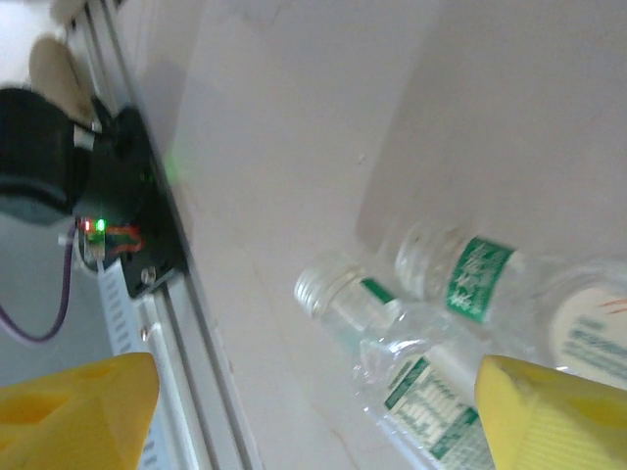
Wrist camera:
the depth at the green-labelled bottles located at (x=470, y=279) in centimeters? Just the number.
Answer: 17.0
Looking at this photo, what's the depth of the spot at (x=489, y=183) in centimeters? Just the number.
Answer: 21.4
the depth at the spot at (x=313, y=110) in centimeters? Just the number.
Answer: 28.3
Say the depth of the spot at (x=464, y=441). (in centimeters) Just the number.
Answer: 14.8
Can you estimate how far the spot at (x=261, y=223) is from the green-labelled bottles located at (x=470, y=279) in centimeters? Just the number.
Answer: 16.4
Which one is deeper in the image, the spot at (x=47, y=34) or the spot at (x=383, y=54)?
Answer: spot at (x=47, y=34)
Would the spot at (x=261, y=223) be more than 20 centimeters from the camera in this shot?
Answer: yes
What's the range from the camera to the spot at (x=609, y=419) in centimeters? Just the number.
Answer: 7.1
